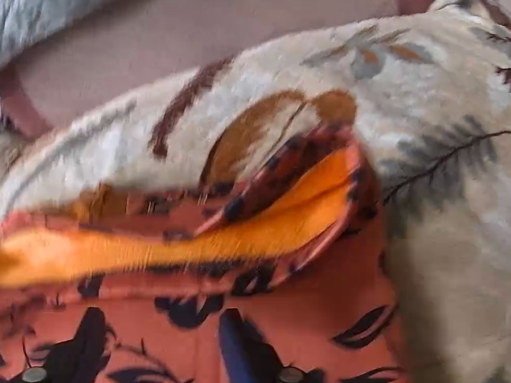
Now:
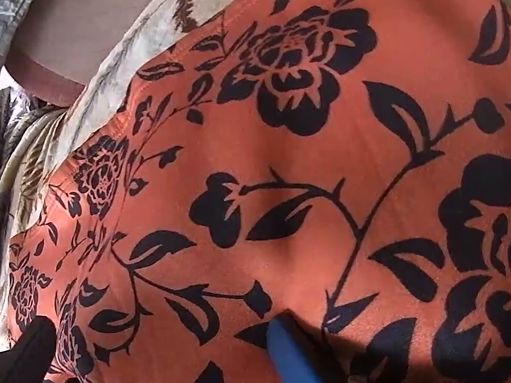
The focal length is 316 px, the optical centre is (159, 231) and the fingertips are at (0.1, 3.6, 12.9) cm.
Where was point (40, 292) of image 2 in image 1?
out of view
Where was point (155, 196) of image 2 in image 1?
[67, 322]
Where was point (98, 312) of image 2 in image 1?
out of view
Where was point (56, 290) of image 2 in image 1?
out of view
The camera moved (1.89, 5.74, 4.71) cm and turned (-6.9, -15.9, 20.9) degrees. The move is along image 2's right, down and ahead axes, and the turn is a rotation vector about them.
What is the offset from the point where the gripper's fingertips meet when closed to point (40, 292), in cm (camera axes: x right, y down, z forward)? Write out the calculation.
Match in image 1: out of view, so can't triangulate
Estimated depth ≈ 28.1 cm
Right of the camera ≈ -11.3 cm
Down from the camera ≈ 5.8 cm
Offset = (right, down, depth) - fingertips = (-11.3, 5.8, 28.1) - (0.1, 3.6, 12.9) = (-11.4, 2.2, 15.2) cm
Is that point where the fingertips would close? no
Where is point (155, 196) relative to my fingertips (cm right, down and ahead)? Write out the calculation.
Match in image 1: (67, 322)
Lens distortion: too large to triangulate
Estimated depth ≈ 14.0 cm
Right of the camera = (x - centre x) * depth / focal length = (155 - 159) * 14.0 / 316 = -0.2 cm
Down from the camera = (y - centre y) * depth / focal length = (196 - 231) * 14.0 / 316 = -1.6 cm
Offset = (right, down, depth) - fingertips = (-0.2, -1.6, 14.0) - (0.1, 3.6, 12.9) = (-0.3, -5.2, 1.1) cm
Is that point where the fingertips would close? no
